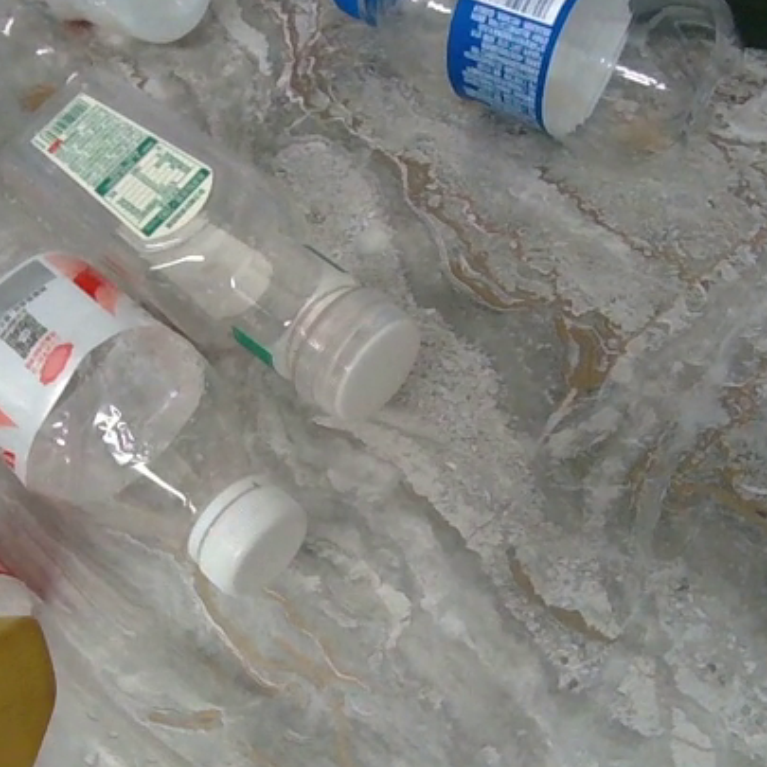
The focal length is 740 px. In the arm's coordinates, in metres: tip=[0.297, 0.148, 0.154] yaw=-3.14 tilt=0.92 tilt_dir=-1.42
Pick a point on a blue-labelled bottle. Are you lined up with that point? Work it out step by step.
Blue-labelled bottle: at (529, 27)
Spot straight below the gripper: (502, 697)
Gap right in the image ≈ 0.027 m
Gap up in the image ≈ 0.198 m
Image right, in the arm's axes = (cos(yaw), sin(yaw)) = (cos(-3.14), sin(-3.14)) = (-1.000, -0.002)
Image up, in the arm's axes = (-sin(yaw), cos(yaw)) = (0.002, -1.000)
Move = gap right × image right + gap up × image up = 0.027 × (-1.000, -0.002) + 0.198 × (0.002, -1.000) = (-0.027, -0.198) m
Goal = tip + move = (0.297, 0.148) + (-0.027, -0.198) = (0.270, -0.050) m
Distance to move = √((-0.027)² + (-0.198)²) = 0.200 m
Lined up (within 0.02 m)? 0.200 ≥ 0.02, so no
